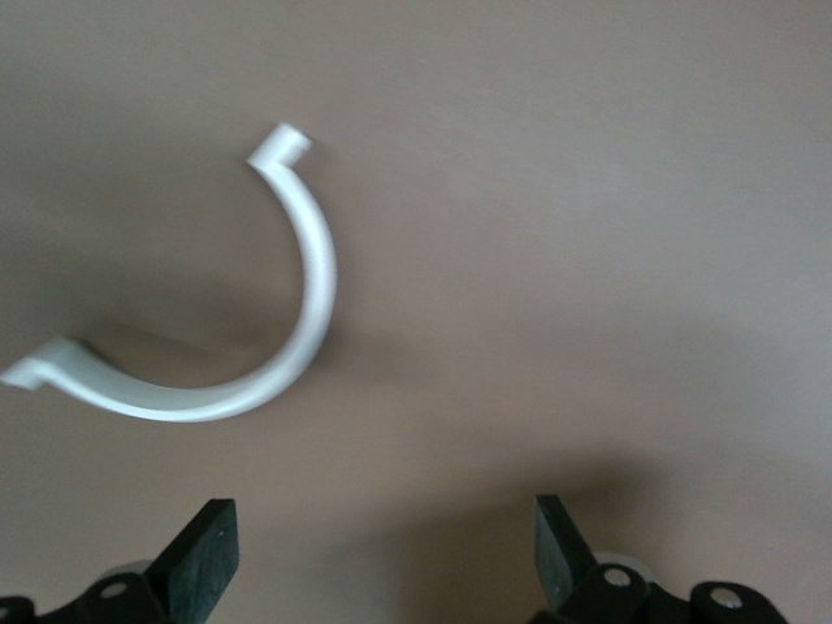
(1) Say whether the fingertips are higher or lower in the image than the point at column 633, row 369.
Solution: The fingertips are lower in the image.
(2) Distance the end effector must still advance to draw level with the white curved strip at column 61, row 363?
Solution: Around 9.8cm to go.
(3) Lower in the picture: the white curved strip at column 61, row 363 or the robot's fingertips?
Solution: The robot's fingertips are lower in the picture.
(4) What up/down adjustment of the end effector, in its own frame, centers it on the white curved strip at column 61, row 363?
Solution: Go 3.0cm up.
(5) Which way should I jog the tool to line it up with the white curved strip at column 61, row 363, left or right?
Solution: I'd say left.
